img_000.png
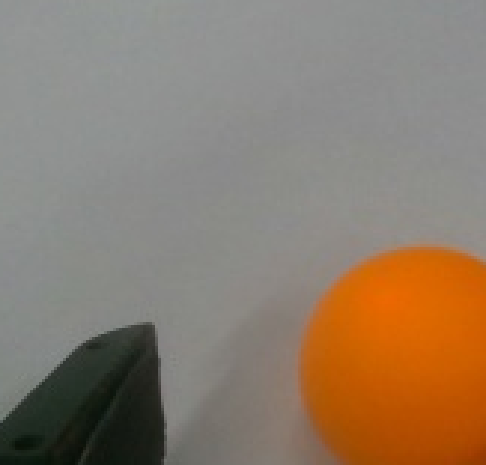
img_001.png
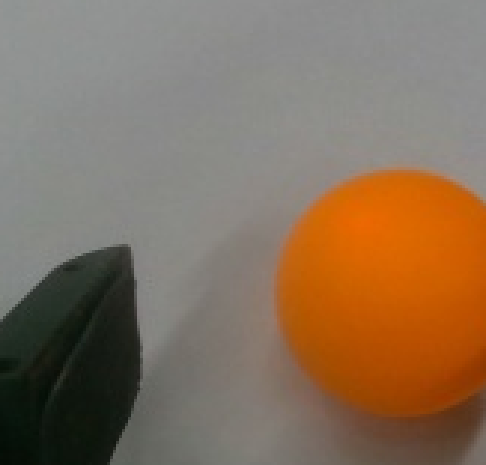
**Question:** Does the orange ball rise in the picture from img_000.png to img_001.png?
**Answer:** yes

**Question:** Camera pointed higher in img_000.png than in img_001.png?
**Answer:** yes

